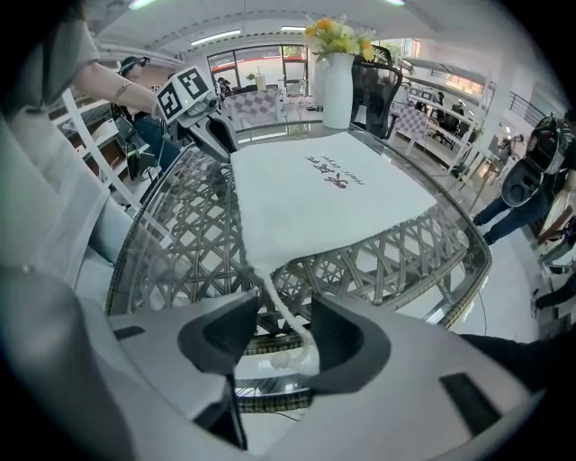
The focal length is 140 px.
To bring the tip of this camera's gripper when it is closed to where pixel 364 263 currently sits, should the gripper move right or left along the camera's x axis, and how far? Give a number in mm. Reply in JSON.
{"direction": "right", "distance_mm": 91}

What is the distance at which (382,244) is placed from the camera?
0.141 meters

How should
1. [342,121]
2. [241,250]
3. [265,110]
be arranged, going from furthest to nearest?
[265,110]
[342,121]
[241,250]

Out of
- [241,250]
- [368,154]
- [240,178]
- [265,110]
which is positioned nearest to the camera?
[241,250]

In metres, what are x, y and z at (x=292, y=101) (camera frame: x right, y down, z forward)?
(0.269, -4.729, 4.003)

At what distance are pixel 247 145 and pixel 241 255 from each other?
13.03 inches

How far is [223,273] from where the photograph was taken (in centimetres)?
14.1

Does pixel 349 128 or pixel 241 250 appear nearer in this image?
pixel 241 250

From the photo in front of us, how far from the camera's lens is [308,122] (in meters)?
0.419

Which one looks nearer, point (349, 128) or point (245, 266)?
point (245, 266)

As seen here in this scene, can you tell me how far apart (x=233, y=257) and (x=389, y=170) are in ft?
0.978

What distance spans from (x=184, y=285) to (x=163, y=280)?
3.9 centimetres

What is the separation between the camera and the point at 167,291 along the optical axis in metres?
0.127

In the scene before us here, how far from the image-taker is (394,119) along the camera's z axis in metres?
0.880

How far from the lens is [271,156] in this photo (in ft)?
0.752

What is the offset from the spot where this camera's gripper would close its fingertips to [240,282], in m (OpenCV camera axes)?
(-0.042, 0.006, 0.030)

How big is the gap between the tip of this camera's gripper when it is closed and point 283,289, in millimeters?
21

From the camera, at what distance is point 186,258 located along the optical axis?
5.98 inches

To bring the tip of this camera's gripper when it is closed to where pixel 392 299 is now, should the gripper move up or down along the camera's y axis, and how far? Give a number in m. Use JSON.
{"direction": "down", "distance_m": 0.020}

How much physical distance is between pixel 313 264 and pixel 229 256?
9.8cm

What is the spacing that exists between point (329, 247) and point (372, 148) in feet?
1.082

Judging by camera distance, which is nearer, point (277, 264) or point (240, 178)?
point (277, 264)

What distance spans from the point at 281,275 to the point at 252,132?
46.5cm

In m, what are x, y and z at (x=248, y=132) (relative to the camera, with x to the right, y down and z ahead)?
(-0.126, -0.324, 0.401)

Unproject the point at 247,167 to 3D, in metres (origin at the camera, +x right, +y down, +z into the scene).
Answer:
(-0.062, -0.100, 0.209)

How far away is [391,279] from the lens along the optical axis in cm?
11.8

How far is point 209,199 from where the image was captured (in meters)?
0.213
